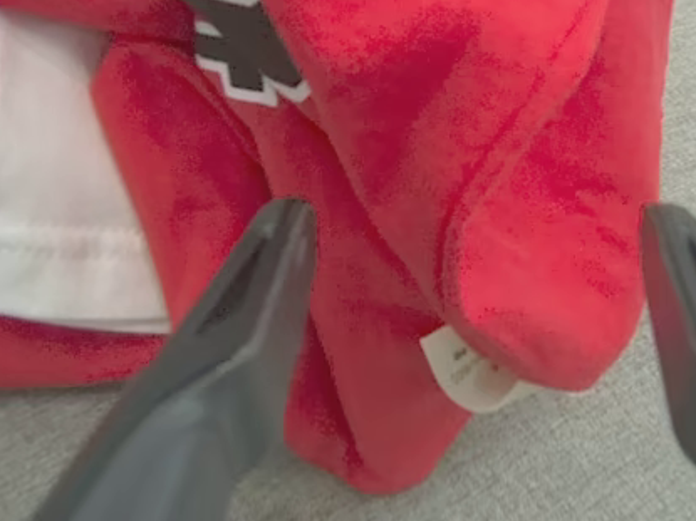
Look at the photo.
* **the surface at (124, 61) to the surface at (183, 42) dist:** 1.2 centimeters.
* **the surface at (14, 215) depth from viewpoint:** 16.2 centimeters.
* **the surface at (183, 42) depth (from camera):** 16.1 centimeters.
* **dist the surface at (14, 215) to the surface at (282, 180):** 5.3 centimeters.
